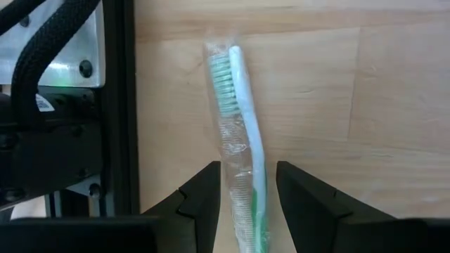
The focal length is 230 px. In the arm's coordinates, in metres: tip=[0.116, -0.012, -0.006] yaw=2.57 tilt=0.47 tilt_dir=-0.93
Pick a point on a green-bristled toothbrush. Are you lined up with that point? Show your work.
Green-bristled toothbrush: at (227, 63)
Where the gripper would land: (251, 165)
Error right in the picture ≈ -0.014 m
Error up in the picture ≈ 0.050 m
Picture right, in the arm's axes = (cos(yaw), sin(yaw)) = (cos(2.57), sin(2.57)) = (-0.841, 0.541)
Picture up, in the arm's axes = (-sin(yaw), cos(yaw)) = (-0.541, -0.841)
Move = error right * picture right + error up * picture up = -0.014 * (-0.841, 0.541) + 0.050 * (-0.541, -0.841) = (-0.015, -0.050) m
Goal = tip + move = (0.116, -0.012) + (-0.015, -0.050) = (0.101, -0.062) m
Length of the move = sqrt((-0.015)^2 + (-0.050)^2) = 0.052 m
Lined up (within 0.02 m)? 0.052 >= 0.02, so no
